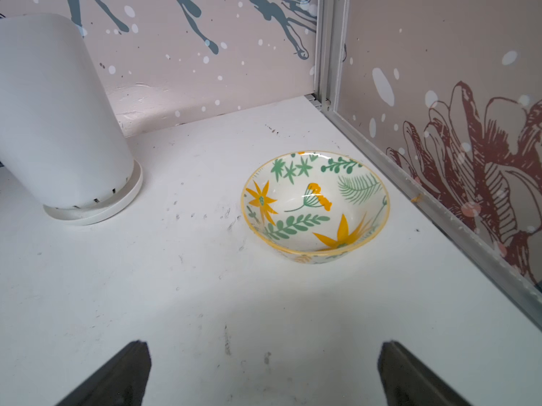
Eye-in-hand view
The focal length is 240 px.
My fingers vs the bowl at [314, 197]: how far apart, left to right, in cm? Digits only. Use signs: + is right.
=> 5.5
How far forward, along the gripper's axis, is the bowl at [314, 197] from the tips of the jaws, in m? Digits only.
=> 0.178
